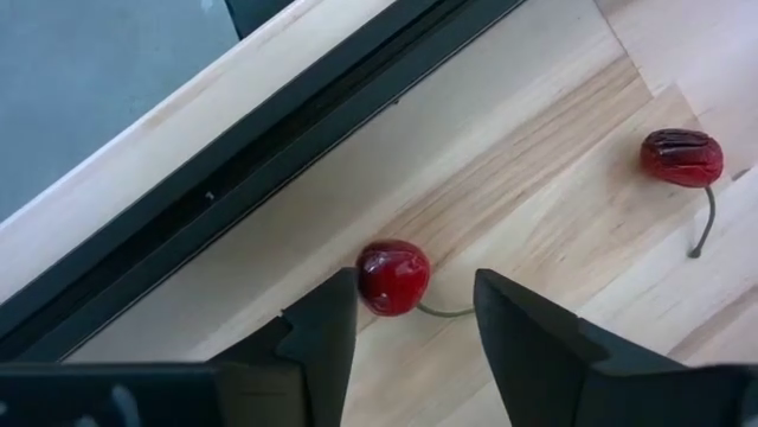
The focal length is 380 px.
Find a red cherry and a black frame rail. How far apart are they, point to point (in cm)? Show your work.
Red cherry: at (393, 266), depth ≈ 11.1 cm
Black frame rail: at (154, 237), depth ≈ 10.4 cm
Difference across the image ≈ 6.6 cm
Depth difference = 11.1 - 10.4 = 0.7 cm
Straight-line distance = √(difference across the image² + depth difference²) = √(6.6² + 0.7²) = 6.6 cm
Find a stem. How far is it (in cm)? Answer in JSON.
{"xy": [695, 253], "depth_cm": 14.0}
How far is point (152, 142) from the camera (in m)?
0.12
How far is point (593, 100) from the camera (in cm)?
13.2
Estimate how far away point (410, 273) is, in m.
0.11
